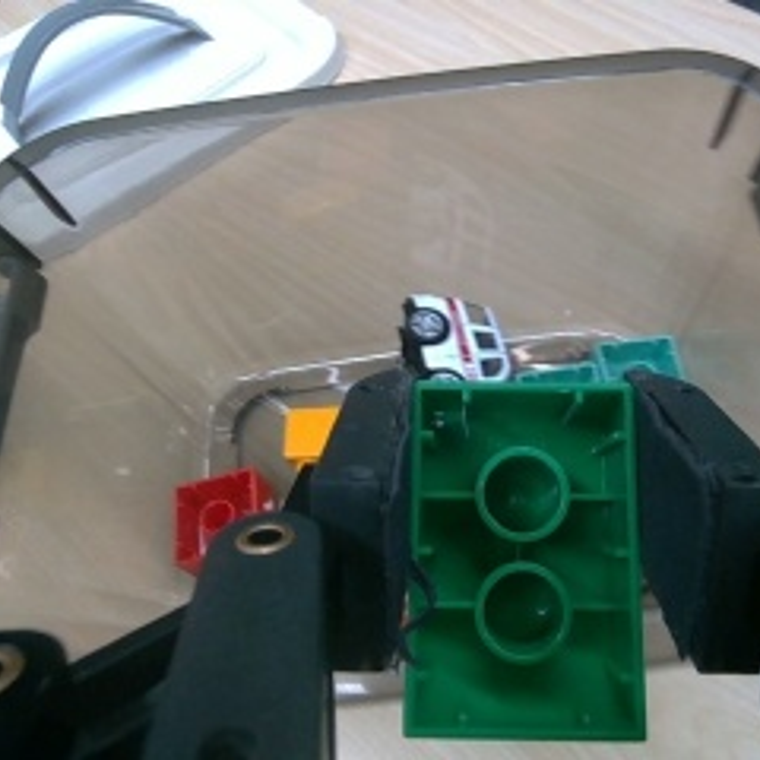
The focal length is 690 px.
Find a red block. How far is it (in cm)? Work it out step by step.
Position in the image: (216, 498)
Edge pixels: (174, 540), (254, 473)
Apparent size = sqrt((254 - 174)^2 + (540 - 473)^2) = 104 px
Actual size ≈ 3.8 cm
Depth = focal length * actual size / apparent size = 690 * 3.8 / 104 = 25.2 cm
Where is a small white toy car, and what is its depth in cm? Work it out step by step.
Position in the image: (454, 349)
Edge pixels: (400, 335), (501, 340)
Apparent size = sqrt((501 - 400)^2 + (340 - 335)^2) = 101 px
Actual size ≈ 3.9 cm
Depth = focal length * actual size / apparent size = 690 * 3.9 / 101 = 26.6 cm
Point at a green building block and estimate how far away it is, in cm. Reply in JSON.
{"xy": [641, 353], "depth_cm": 27.6}
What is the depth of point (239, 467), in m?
0.289
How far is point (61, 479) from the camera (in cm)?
21.2
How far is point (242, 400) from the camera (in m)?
0.303
